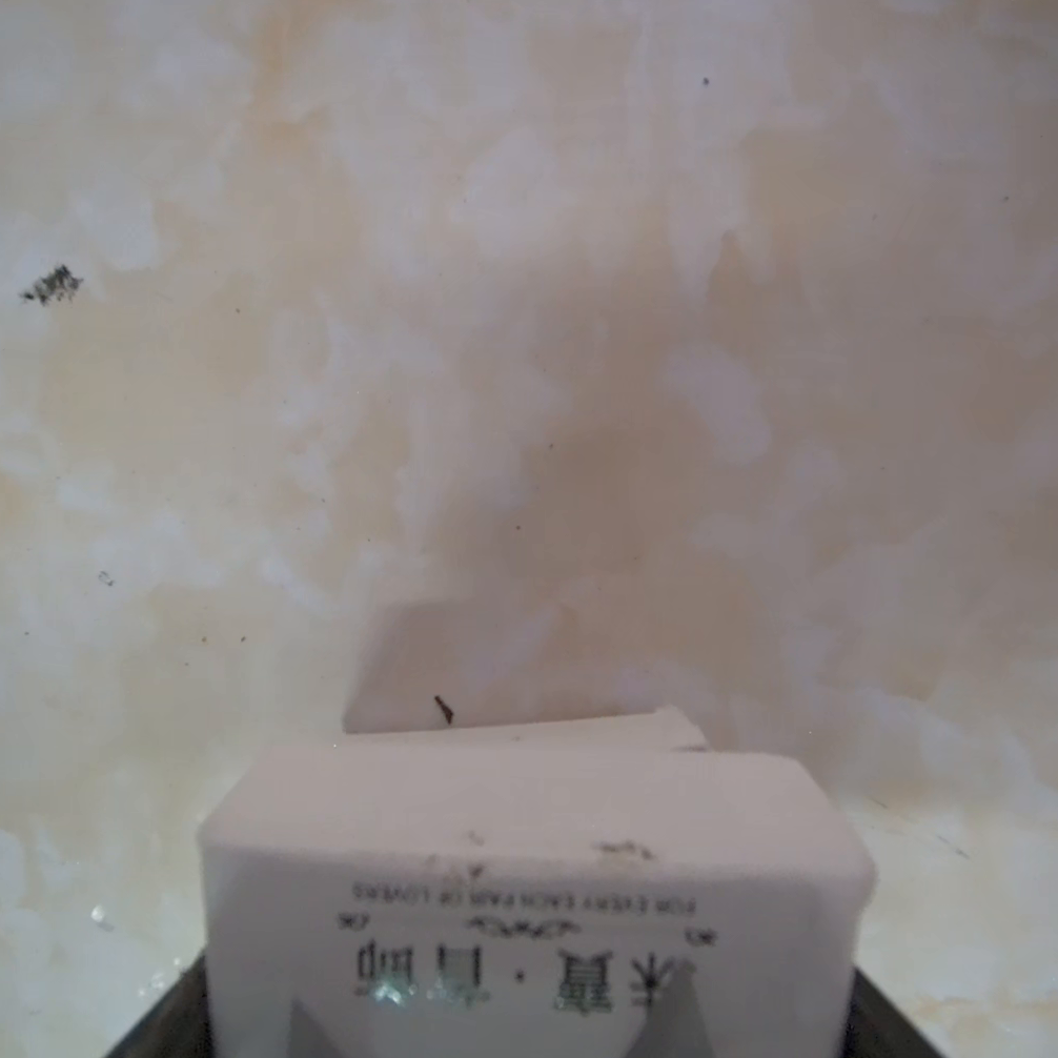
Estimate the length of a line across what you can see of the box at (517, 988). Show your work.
True size: about 7.2 cm
Opposite edges: (210, 988), (849, 988)
Size in pixels = 849 - 210 = 639 px
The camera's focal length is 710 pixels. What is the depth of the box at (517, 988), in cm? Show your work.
Distance from the camera = focal length * true size / size in pixels = 710 * 7.2 / 639 = 8.0 cm
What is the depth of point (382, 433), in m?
0.15
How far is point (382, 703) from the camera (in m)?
0.15
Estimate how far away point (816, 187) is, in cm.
13.9
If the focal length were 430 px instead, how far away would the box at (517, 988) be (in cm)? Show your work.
Distance from the camera = focal length * true size / size in pixels = 430 * 7.2 / 639 = 4.8 cm
